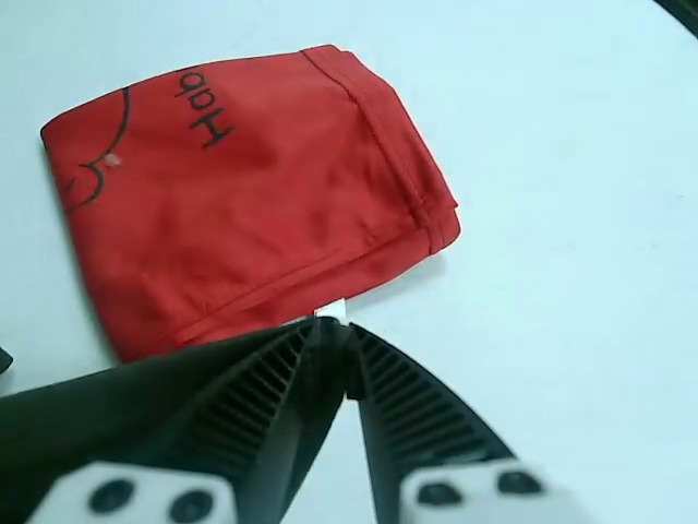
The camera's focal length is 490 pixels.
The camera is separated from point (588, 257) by 0.258 metres.
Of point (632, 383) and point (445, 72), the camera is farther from point (445, 72).
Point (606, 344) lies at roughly 0.239 metres from the camera.
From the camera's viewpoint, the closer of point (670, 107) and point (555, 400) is point (555, 400).
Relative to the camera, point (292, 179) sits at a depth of 0.225 metres.
